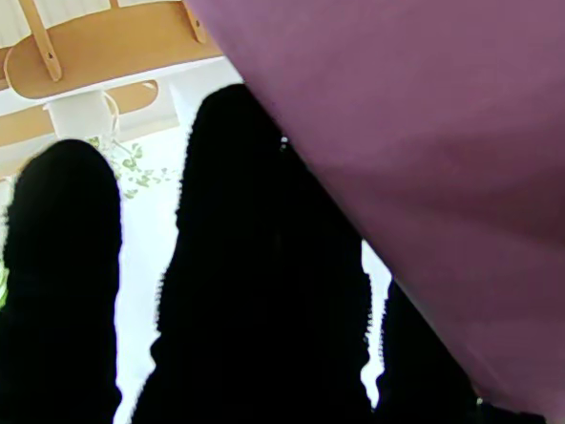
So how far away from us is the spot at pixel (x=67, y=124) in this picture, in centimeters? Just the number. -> 40.5
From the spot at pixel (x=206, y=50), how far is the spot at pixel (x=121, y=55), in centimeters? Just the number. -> 6.8
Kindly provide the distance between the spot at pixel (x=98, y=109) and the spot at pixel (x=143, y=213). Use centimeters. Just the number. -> 8.9
